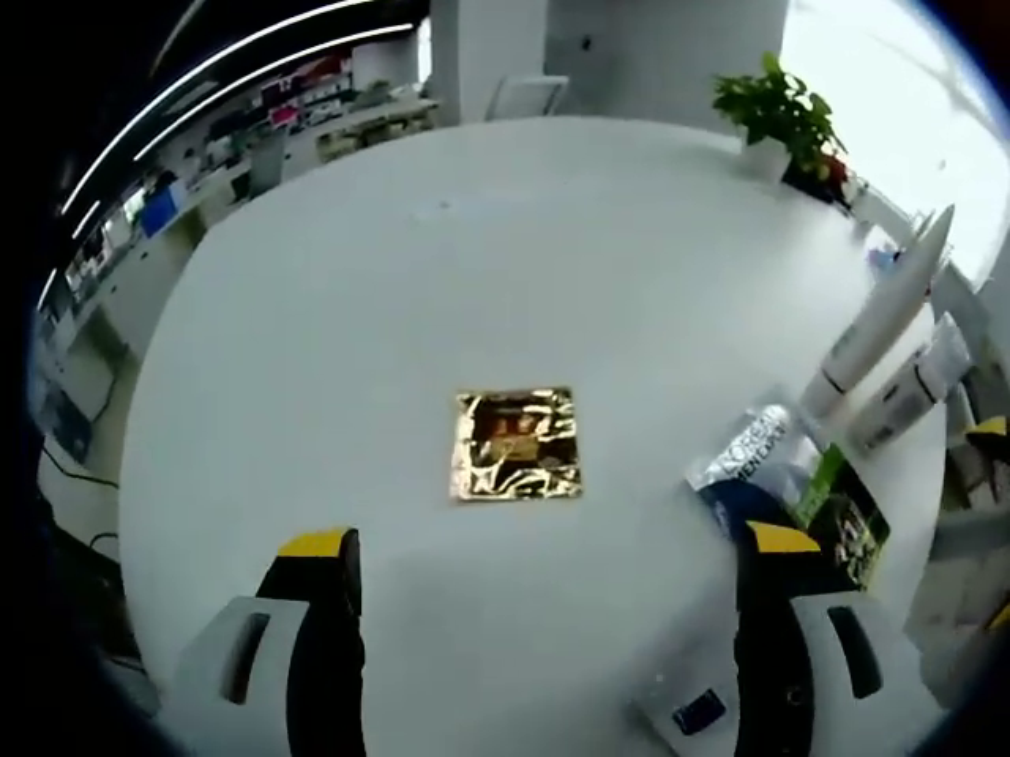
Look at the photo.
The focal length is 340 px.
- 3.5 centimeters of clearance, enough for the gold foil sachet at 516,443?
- No
